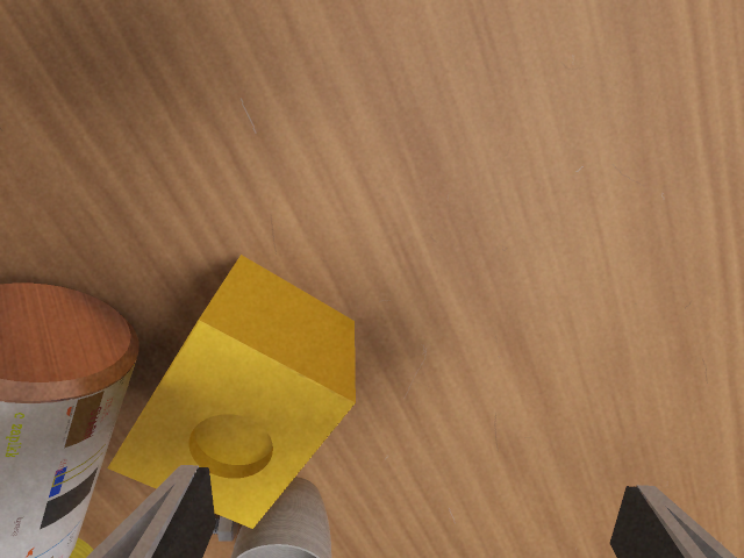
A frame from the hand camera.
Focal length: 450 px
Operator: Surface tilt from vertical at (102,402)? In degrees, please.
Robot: Approximately 22°.
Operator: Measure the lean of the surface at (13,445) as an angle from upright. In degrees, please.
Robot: Approximately 68°.
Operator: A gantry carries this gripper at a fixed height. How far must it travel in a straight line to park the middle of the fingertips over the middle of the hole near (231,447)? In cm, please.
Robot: Approximately 6 cm.
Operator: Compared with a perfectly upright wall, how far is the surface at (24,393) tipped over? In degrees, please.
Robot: Approximately 41°.
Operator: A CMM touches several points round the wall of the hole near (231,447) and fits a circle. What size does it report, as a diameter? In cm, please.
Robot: Approximately 3 cm.
